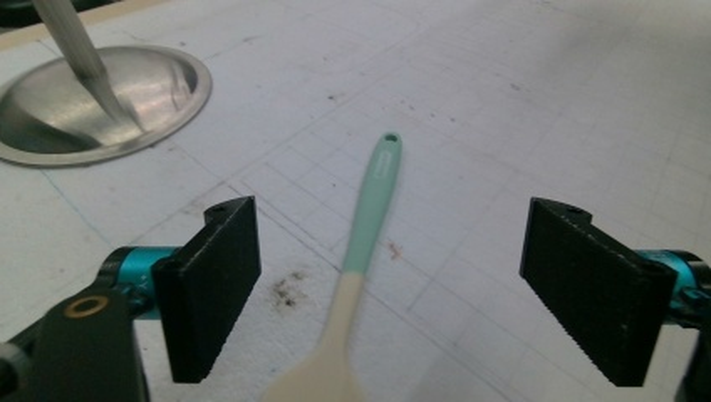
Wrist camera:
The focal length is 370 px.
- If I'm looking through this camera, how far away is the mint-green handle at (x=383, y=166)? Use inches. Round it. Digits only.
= 9
